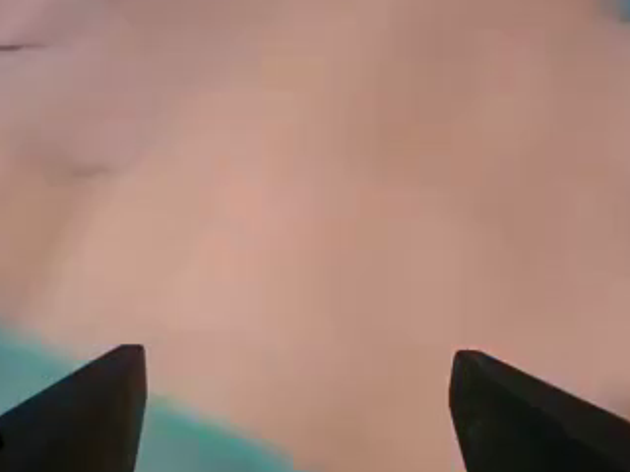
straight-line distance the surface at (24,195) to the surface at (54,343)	7.1 centimeters
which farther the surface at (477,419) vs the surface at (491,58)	the surface at (491,58)
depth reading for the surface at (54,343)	25.3 centimeters
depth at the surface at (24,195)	27.5 centimeters
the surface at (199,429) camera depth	24.6 centimeters
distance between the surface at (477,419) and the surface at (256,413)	16.5 centimeters
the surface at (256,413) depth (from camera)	25.0 centimeters
